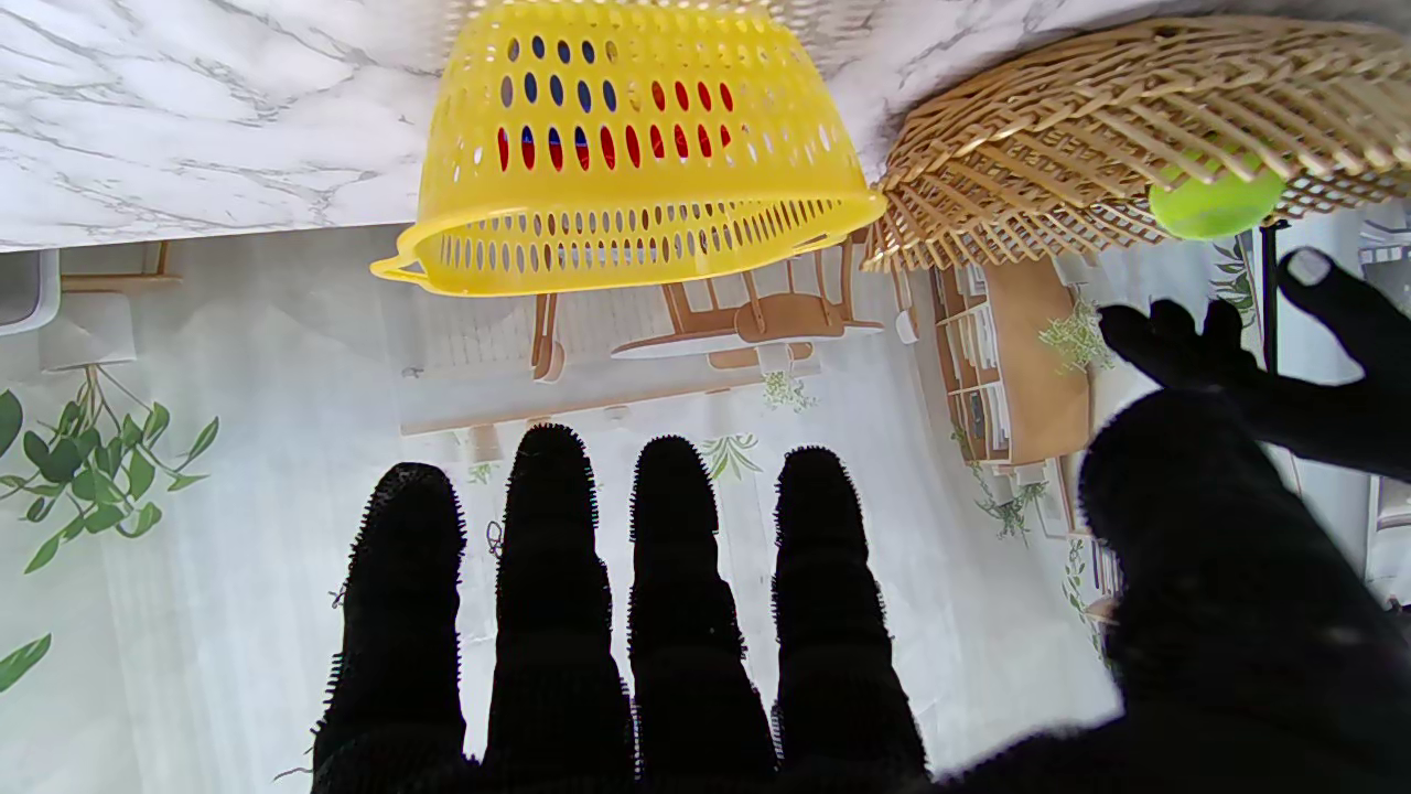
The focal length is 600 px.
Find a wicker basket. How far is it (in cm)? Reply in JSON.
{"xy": [1133, 108], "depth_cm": 23.1}
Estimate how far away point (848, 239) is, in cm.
84.7
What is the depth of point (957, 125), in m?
0.266
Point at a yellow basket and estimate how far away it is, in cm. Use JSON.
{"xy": [644, 158], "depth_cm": 16.2}
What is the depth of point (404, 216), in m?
0.381
